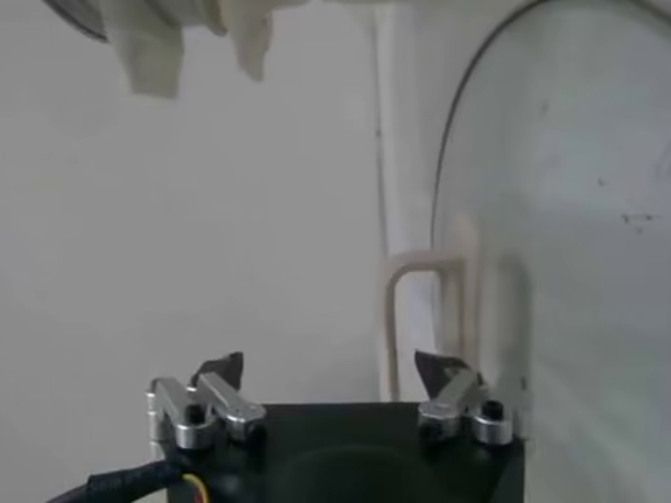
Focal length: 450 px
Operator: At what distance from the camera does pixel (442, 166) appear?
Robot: 0.345 m
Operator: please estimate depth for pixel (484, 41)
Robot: 0.254 m
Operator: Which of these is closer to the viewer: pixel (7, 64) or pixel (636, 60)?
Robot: Pixel (636, 60)
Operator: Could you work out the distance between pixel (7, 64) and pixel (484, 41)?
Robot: 0.571 m
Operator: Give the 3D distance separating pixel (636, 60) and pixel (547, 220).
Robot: 0.075 m
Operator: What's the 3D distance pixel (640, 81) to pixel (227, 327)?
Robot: 0.560 m
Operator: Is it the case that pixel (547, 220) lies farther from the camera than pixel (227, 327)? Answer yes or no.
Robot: No
